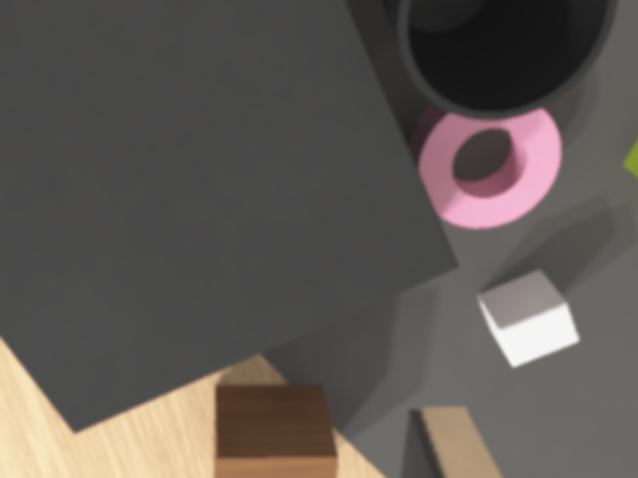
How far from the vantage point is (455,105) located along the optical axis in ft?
0.898

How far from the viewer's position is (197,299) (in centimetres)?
31.8

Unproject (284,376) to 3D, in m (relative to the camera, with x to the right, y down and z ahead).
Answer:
(-0.018, 0.071, 0.411)

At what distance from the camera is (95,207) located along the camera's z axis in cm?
29.5

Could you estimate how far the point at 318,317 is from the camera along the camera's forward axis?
12.96 inches

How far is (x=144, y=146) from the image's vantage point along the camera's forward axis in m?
0.287

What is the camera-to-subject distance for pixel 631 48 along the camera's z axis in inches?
14.16

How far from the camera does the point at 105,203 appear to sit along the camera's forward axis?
295mm

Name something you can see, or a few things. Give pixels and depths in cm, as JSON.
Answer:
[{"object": "block", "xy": [274, 465], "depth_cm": 36.5}, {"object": "cup", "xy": [499, 4], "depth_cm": 32.8}, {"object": "box", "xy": [121, 130], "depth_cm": 28.3}]

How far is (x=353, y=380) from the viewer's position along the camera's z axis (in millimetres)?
418
